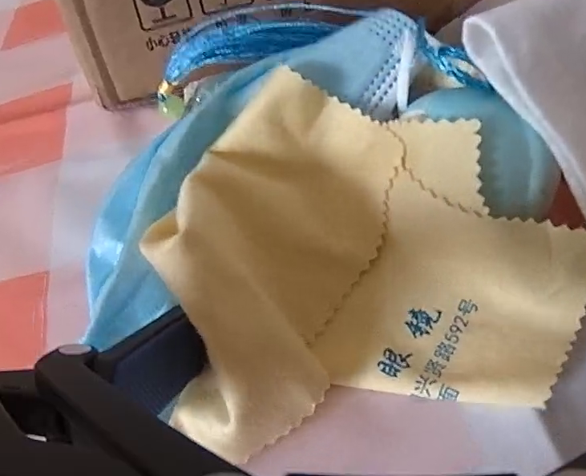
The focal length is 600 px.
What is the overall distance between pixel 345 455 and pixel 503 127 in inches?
3.53

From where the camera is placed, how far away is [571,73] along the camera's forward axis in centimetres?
14.9

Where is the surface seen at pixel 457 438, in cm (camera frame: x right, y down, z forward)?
(3.7, 4.9, 13.4)

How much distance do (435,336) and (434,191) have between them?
0.036m

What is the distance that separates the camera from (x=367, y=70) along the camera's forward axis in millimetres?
171

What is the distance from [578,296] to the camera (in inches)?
5.21

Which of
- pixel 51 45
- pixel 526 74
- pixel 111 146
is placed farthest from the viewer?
pixel 51 45

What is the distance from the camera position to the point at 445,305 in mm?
145

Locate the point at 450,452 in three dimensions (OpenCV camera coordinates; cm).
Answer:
(3.5, 5.2, 13.2)

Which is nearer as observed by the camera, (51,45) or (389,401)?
(389,401)

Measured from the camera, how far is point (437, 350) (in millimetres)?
143

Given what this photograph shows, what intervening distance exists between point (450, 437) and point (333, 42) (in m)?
0.120

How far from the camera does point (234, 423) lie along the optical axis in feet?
0.425

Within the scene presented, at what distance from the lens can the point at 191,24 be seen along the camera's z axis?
0.213 meters

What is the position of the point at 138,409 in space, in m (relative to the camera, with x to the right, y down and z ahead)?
(-0.022, 0.024, 0.080)

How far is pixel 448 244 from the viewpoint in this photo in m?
0.145

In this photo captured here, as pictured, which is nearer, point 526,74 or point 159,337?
point 159,337

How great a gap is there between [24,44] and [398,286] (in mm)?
258

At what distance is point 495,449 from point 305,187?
3.14 inches

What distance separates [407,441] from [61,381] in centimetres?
8.4

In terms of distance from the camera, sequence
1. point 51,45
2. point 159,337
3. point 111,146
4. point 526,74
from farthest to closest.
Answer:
point 51,45 > point 111,146 > point 526,74 > point 159,337

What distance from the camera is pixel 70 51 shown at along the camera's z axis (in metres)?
0.283

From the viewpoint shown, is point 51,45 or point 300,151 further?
point 51,45
